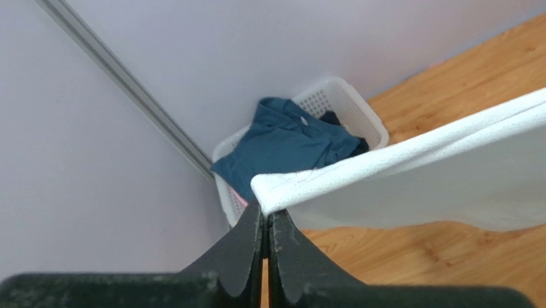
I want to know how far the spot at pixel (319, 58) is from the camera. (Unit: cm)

84.2 centimeters

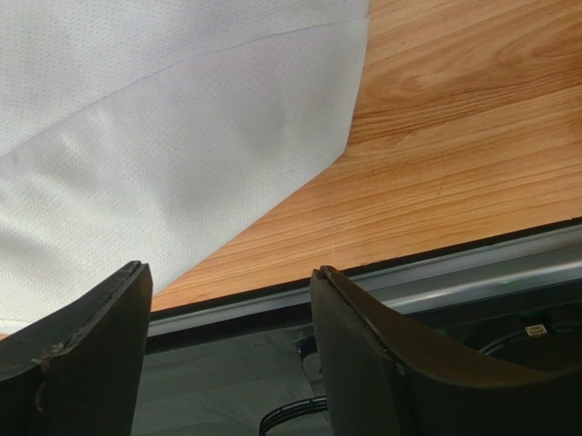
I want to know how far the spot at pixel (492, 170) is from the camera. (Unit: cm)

18.4 centimeters

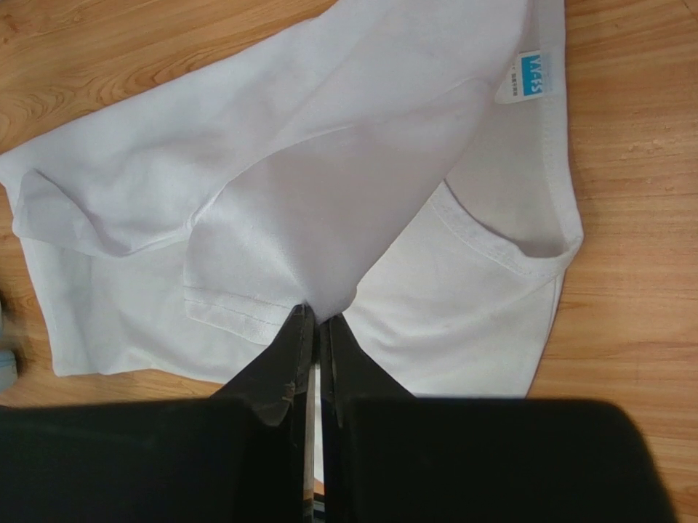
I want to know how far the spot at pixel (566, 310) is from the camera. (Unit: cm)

28.9 centimeters

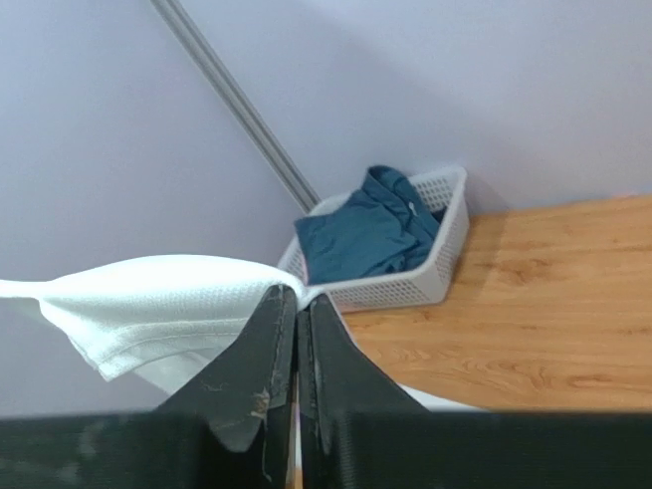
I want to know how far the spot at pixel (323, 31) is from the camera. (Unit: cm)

104.3 centimeters

